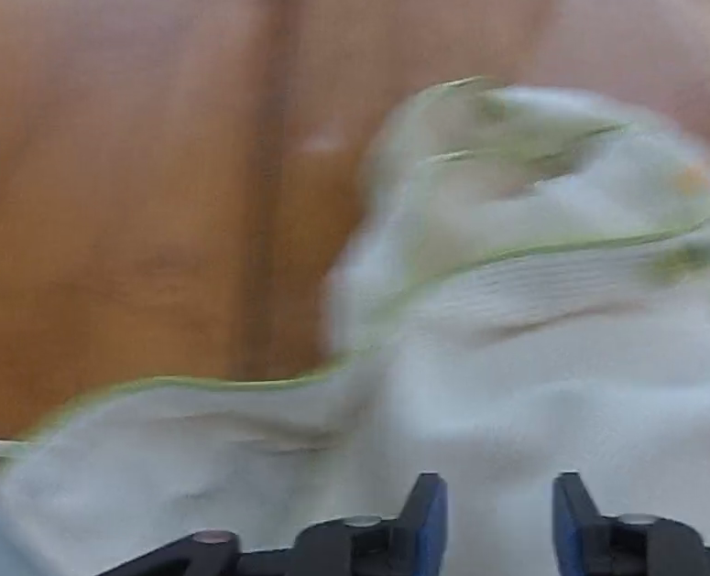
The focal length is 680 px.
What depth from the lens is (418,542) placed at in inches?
3.91

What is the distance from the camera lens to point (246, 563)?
0.093m

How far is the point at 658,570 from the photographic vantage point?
3.10 inches

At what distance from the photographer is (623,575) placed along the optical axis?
0.088m

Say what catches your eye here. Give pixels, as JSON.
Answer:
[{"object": "wooden floor", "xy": [27, 87]}, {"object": "crumpled white garment", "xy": [577, 316]}]

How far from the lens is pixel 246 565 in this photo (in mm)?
93

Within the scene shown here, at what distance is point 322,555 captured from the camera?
9.0 cm
